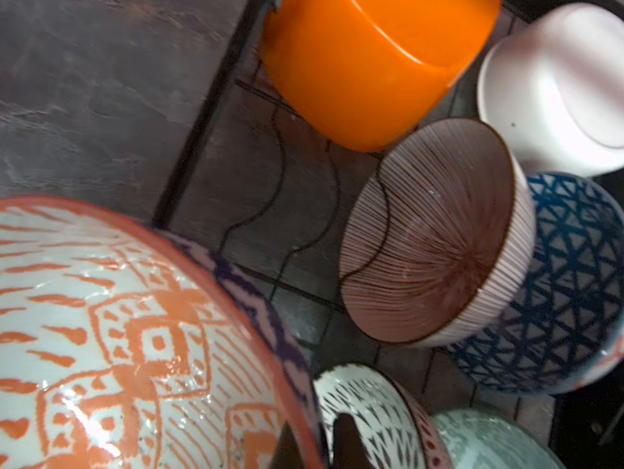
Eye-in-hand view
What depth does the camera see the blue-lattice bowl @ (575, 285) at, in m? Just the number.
0.246
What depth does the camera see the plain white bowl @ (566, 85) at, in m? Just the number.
0.239
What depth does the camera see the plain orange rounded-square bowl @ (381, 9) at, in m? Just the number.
0.172
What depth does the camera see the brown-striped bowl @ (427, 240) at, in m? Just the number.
0.251
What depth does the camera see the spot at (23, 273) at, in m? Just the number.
0.109
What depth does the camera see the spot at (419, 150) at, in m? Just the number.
0.239
